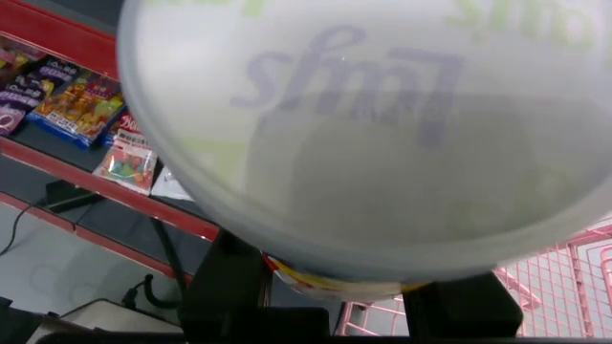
What's the 3D distance pixel (138,277) to pixel (35,139)?
53.2cm

What's the 3D distance pixel (364,324) to pixel (18,147)?
98.8cm

What's the 3D distance pixel (57,273) to pixel (86,219)?
19.7cm

does pixel (364,324) exceed 62cm in distance from the camera
yes

